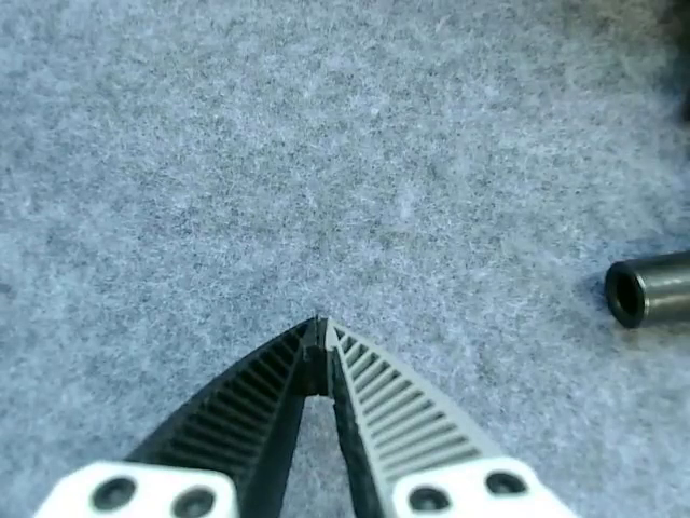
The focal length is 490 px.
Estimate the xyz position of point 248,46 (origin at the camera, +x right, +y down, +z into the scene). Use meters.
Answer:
(-0.023, -0.052, 0.125)

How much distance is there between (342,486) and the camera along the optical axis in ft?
0.416

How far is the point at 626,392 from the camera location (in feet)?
0.413

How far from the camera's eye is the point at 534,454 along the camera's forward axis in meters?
0.125

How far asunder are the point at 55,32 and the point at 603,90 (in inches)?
5.55

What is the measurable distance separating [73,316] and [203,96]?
0.209 feet

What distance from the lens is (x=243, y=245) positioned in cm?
12.4

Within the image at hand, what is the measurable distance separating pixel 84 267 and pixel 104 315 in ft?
0.043

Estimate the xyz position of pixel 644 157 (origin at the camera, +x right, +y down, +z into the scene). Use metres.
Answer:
(0.079, -0.025, 0.127)

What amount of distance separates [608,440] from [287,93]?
12.1 centimetres

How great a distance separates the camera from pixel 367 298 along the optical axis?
12.4 centimetres

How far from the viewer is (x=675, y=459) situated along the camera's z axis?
12.6cm

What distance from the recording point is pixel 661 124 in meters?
0.127

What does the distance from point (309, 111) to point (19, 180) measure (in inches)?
2.93

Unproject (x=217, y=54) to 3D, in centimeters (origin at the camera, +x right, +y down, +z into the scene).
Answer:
(-3.0, -5.0, 12.4)

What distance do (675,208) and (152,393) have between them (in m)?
0.141

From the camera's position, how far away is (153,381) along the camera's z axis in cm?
12.2

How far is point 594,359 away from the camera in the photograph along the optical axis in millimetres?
126
